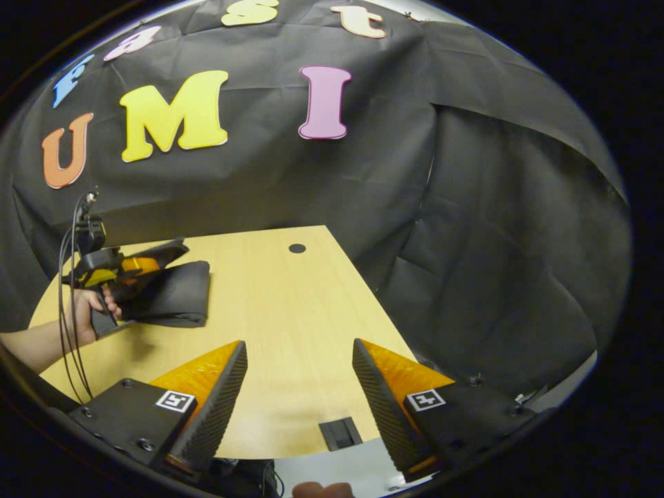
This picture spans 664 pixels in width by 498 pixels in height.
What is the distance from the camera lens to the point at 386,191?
791mm

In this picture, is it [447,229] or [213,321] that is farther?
[447,229]

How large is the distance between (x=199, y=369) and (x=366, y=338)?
0.398 meters

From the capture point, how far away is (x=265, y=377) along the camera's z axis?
12.92 inches

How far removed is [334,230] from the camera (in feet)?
2.814

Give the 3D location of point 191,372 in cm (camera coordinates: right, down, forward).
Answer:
(-7.3, 7.7, 8.4)

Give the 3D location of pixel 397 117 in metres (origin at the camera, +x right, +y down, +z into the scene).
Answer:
(0.247, -0.512, 0.626)

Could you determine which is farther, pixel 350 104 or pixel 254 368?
pixel 350 104

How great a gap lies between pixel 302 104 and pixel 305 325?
2.267 ft

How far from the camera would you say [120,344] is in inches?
11.22

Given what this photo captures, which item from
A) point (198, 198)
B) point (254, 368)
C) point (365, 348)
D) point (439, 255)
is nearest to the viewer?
point (365, 348)

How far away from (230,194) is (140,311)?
487 mm

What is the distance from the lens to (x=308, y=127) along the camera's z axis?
587mm

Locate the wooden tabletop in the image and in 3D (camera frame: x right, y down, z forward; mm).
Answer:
(284,311), at (-106, 163, 482)

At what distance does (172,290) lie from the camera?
0.417m

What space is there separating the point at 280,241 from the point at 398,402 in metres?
0.703

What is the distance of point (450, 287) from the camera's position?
79.4cm

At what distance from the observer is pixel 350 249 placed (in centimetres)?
92.4
